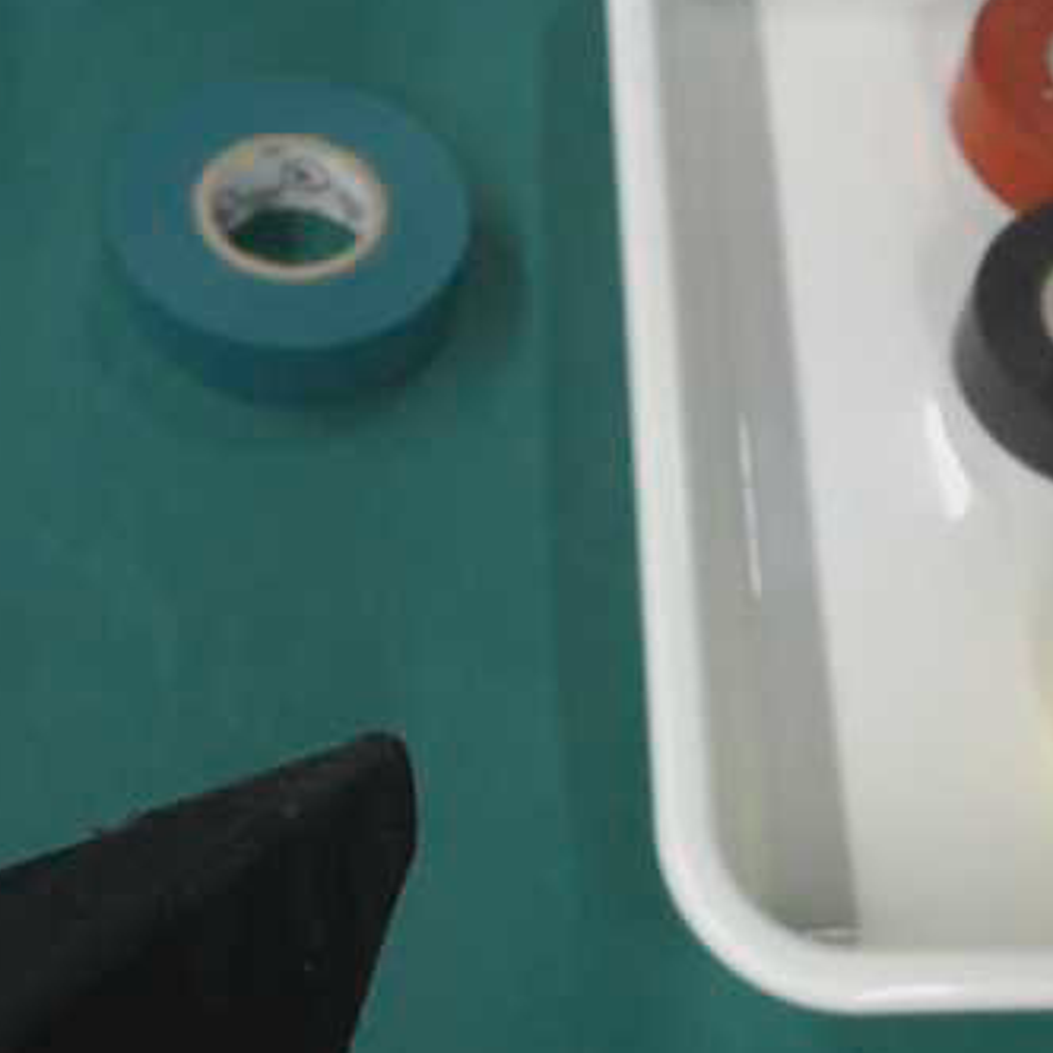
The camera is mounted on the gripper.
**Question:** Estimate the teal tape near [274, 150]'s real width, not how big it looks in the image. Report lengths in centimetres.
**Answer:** Roughly 6.8 cm.

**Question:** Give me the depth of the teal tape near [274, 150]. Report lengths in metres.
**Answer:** It's 0.411 m away.

